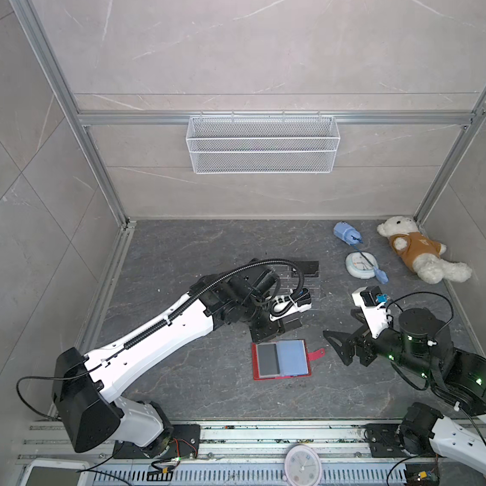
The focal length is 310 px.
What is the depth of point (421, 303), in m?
1.001
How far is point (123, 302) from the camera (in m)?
0.993
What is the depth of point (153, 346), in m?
0.447
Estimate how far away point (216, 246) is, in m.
1.147
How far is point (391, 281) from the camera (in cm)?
103.7
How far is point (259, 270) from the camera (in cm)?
55.8
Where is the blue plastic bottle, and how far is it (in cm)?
(344, 231), 111.5 cm
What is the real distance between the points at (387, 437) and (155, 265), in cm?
85.0
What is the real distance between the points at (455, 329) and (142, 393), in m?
0.920
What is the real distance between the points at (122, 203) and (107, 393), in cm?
95.5
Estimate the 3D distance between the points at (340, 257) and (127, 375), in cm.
84.7
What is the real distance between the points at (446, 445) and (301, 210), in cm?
85.3
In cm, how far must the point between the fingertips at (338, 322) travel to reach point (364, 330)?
9.5
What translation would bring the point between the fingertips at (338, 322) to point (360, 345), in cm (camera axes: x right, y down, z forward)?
1.5, 1.9, -10.1
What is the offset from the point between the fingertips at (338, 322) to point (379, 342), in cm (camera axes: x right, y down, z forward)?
5.1, 1.4, -10.2
